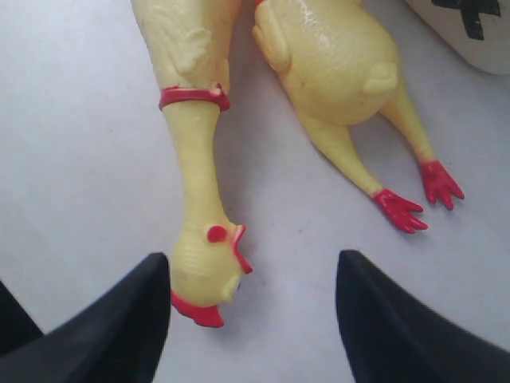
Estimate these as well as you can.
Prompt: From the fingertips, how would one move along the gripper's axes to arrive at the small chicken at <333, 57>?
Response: right: 5.7 cm, up: 5.3 cm, forward: 17.9 cm

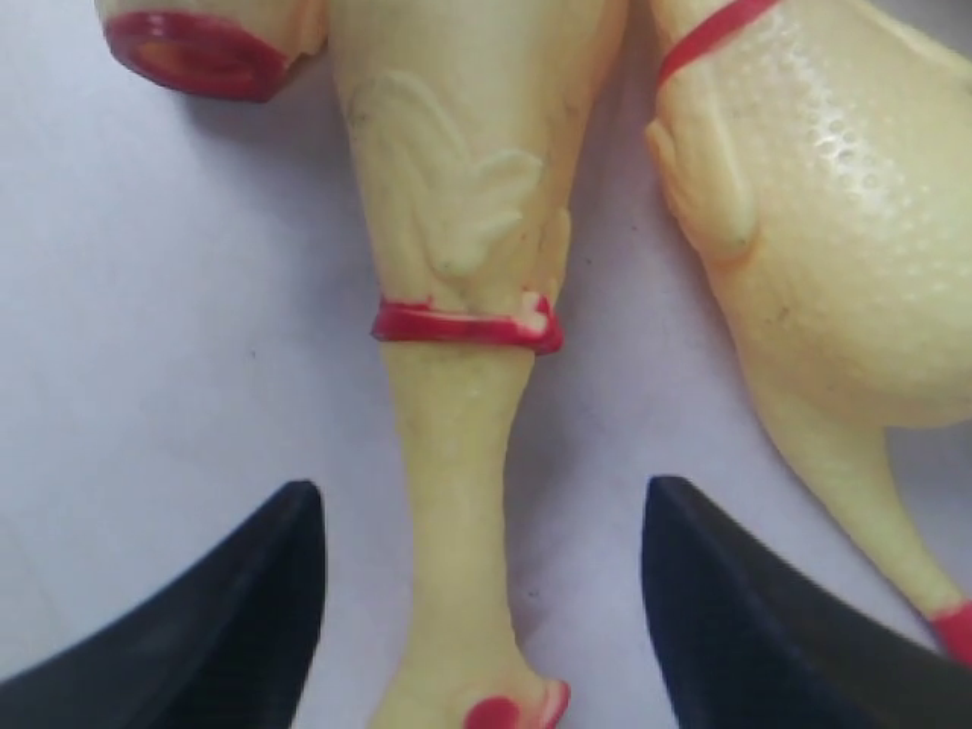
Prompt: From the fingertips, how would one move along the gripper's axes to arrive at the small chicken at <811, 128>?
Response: right: 8.1 cm, up: 5.4 cm, forward: 8.7 cm

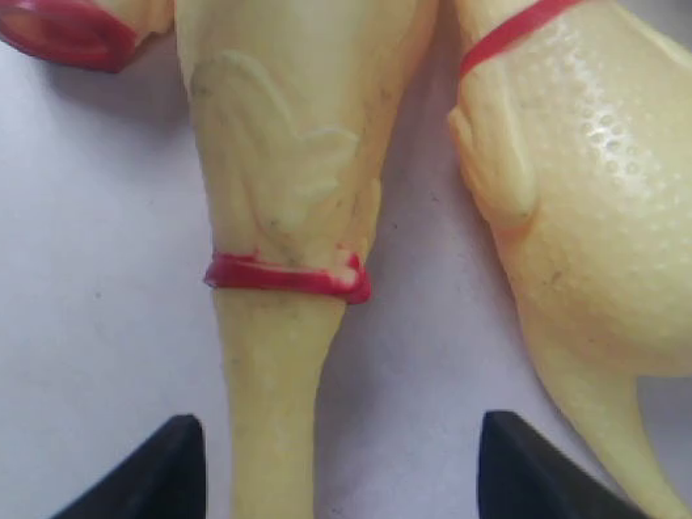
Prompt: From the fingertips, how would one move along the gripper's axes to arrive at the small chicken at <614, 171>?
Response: right: 7.7 cm, up: 3.9 cm, forward: 7.9 cm

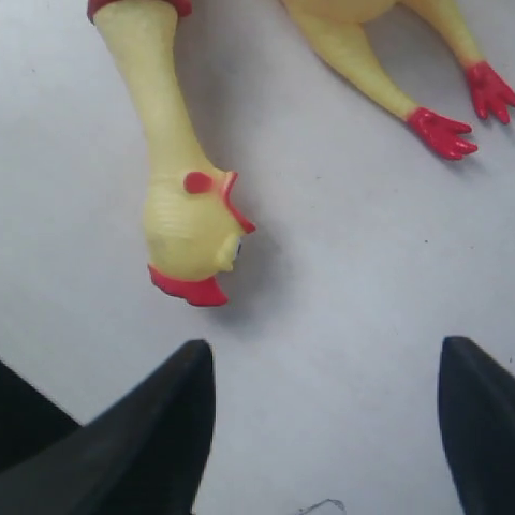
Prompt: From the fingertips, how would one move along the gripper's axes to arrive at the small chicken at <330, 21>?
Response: right: 0.5 cm, up: 8.0 cm, forward: 22.3 cm

